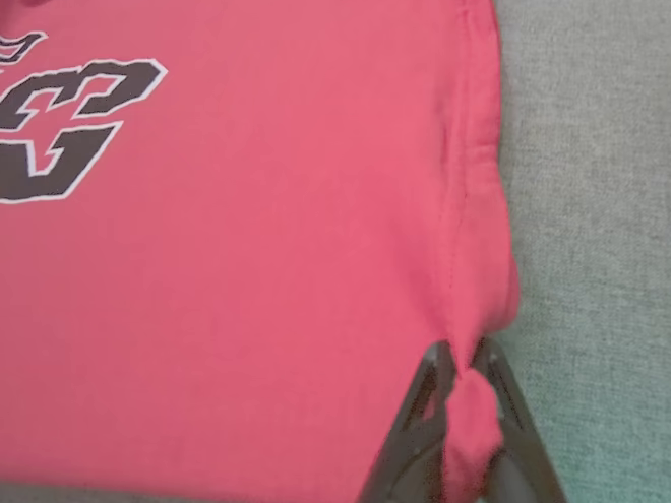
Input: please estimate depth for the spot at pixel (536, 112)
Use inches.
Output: 7.2in.
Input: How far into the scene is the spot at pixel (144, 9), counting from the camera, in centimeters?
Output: 29.0cm.
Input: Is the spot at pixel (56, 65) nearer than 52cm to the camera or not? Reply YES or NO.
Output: YES.
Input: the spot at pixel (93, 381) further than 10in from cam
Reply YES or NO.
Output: NO.
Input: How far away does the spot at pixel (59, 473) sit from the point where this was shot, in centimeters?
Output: 14.9cm.
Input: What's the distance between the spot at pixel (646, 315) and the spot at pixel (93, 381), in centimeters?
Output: 16.3cm.
